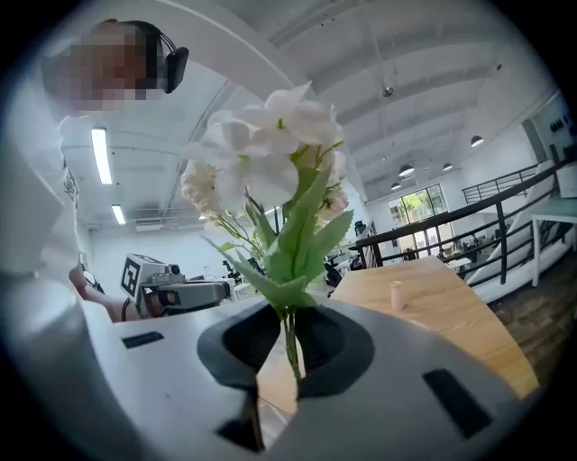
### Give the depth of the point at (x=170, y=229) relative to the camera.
around 4.23 meters

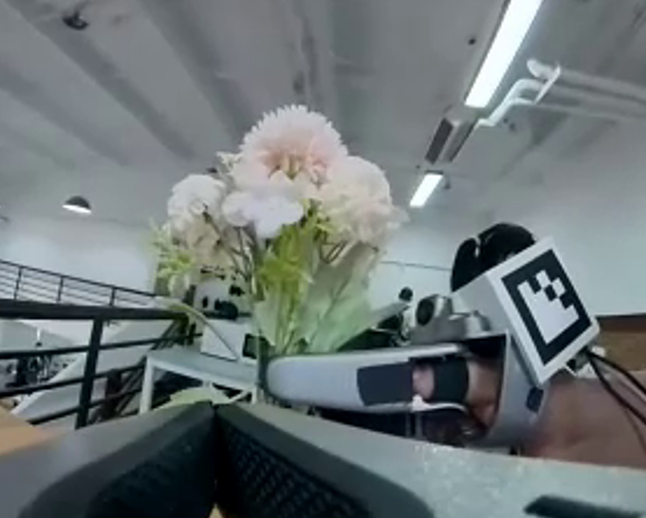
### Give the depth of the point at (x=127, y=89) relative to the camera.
around 3.86 meters

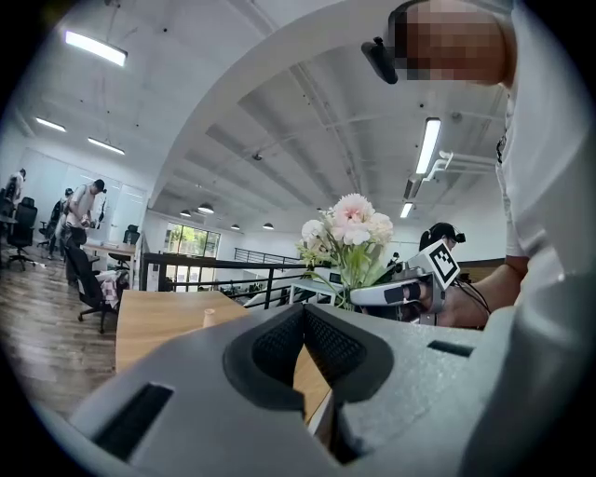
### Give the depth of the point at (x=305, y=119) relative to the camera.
around 2.18 meters

